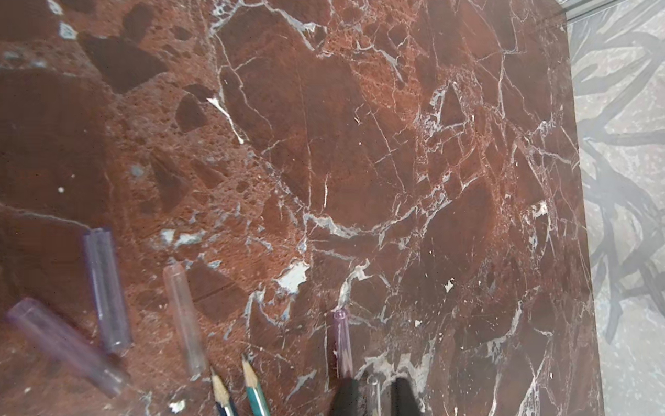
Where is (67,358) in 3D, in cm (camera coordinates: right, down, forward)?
(-9.9, 5.3, 14.9)

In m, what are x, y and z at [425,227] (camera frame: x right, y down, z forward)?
(0.080, 0.015, 0.291)

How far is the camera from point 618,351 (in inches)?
22.42

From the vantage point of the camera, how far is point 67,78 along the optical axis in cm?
15.8

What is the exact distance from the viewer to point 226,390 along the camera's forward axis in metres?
0.187

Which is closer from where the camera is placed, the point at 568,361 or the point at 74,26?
the point at 74,26

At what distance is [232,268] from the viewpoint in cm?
19.3

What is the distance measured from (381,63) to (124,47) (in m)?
0.174

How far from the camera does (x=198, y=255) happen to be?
18.3 centimetres

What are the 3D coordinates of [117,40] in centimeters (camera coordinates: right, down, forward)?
(-9.5, -7.1, 16.9)

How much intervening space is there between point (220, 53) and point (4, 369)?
0.154 meters

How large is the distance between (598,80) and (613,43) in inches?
2.50

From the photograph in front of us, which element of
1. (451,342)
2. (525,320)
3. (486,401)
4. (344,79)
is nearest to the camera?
(344,79)

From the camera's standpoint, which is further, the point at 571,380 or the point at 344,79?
the point at 571,380

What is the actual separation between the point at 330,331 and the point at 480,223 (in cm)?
20.3

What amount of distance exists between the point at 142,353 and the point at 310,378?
92 mm

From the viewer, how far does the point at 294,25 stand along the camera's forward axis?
22.6cm

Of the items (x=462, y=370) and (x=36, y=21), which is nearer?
(x=36, y=21)

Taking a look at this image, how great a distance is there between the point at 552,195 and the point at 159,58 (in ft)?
1.614

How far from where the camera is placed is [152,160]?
0.174m

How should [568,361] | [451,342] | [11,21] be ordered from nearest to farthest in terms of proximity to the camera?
[11,21] → [451,342] → [568,361]

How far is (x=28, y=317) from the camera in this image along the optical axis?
14.3 centimetres

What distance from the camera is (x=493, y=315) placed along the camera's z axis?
0.346 m
